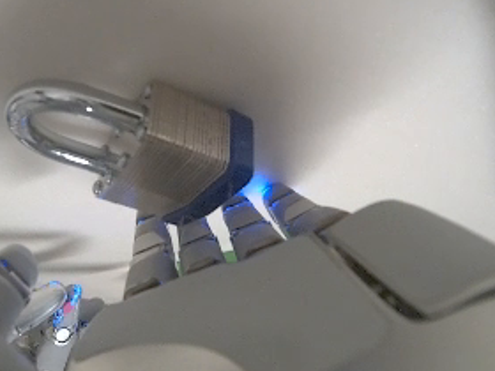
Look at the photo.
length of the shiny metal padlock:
7.0 cm
